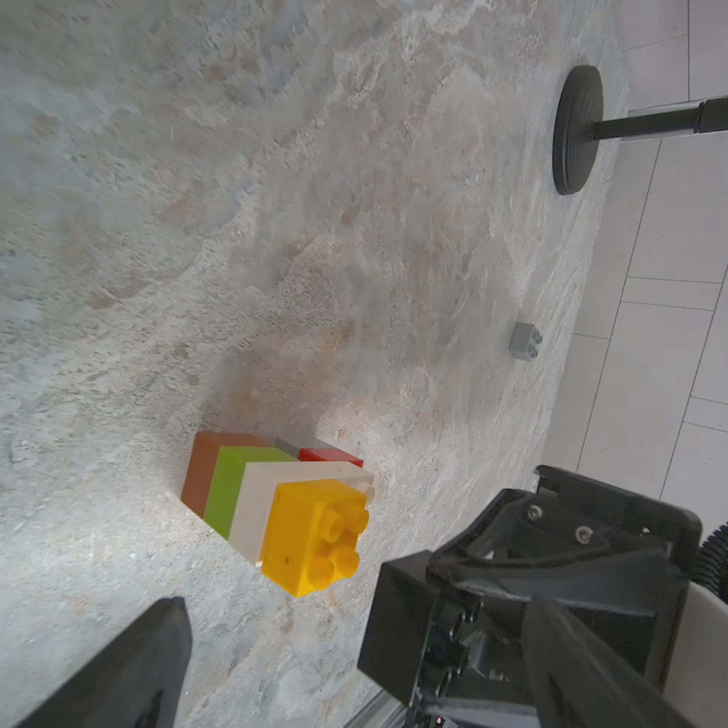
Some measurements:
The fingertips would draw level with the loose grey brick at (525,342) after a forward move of 13.5 in.
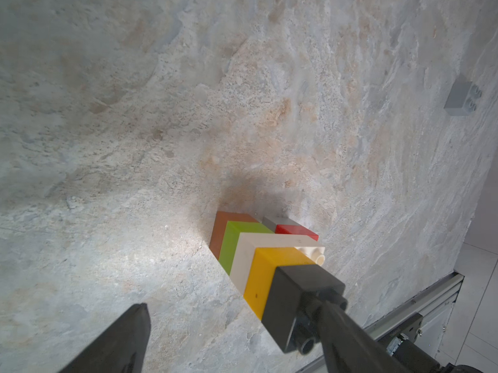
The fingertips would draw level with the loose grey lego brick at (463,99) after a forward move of 9.1 in.
